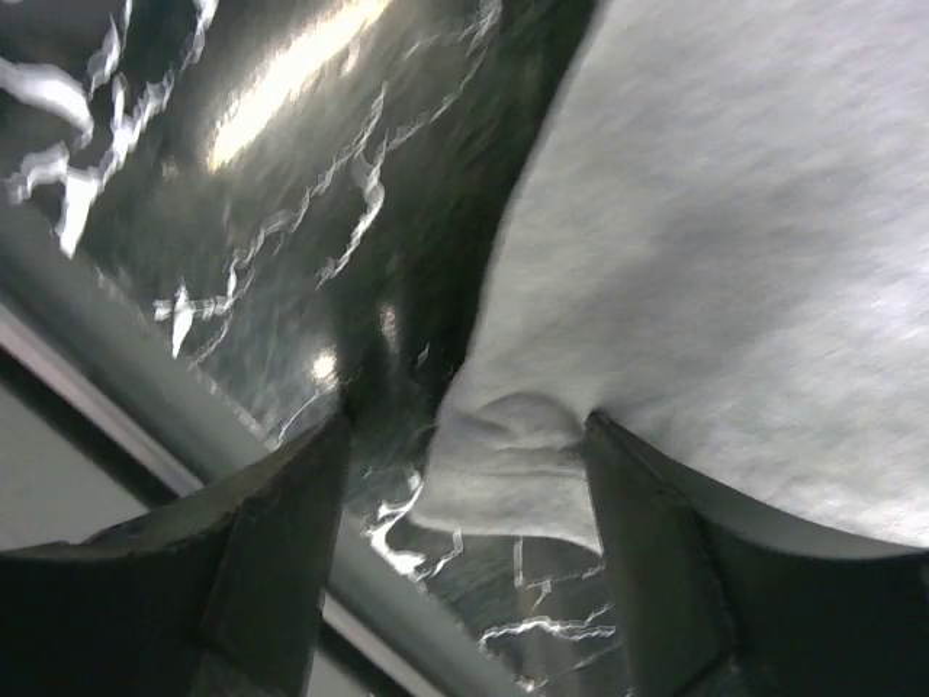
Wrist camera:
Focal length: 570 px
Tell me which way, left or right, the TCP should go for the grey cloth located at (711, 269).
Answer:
Pretty sure it's right.
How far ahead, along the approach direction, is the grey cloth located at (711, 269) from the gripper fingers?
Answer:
0.022 m or so.
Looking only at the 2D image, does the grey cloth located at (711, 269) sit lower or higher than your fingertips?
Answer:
In the 2D image, the grey cloth located at (711, 269) appears higher than the fingertips.
